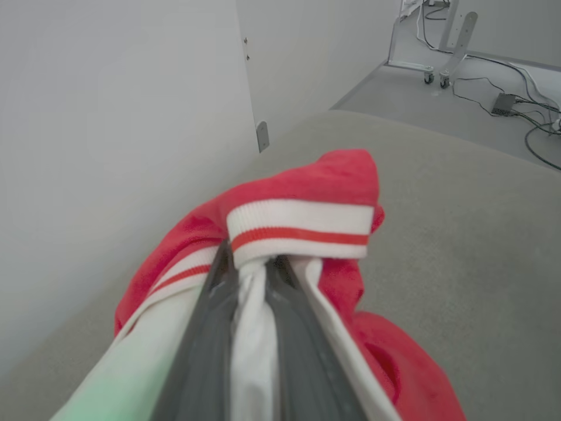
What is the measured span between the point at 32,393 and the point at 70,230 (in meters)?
0.235

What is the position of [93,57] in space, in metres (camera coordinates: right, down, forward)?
(-0.264, -0.217, 0.367)

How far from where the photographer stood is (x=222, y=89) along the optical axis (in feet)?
1.986

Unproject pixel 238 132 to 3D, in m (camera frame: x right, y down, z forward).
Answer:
(-0.107, -0.196, 0.705)

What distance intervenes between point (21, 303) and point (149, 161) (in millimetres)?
309

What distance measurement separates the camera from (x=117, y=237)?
51.2cm

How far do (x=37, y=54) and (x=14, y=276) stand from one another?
316mm

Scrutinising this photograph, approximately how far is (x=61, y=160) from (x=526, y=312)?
618mm

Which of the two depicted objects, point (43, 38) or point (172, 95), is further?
point (172, 95)

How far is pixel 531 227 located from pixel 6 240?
0.705 metres

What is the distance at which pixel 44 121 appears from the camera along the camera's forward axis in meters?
0.344

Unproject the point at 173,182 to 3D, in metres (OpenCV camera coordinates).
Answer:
(-0.225, -0.060, 0.583)

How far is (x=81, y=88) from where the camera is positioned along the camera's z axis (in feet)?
1.211

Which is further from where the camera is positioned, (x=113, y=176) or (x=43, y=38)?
(x=113, y=176)

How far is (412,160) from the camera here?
456mm

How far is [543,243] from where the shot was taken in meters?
0.377

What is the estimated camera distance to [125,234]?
1.724 ft

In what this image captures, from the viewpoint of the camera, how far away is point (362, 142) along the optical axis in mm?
492

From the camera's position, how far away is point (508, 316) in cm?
32.5

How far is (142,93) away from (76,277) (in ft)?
1.120

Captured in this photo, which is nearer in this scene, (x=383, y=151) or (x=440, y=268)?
(x=440, y=268)

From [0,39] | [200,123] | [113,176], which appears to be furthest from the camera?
[200,123]

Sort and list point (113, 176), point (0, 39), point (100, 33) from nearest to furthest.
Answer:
point (0, 39) → point (100, 33) → point (113, 176)
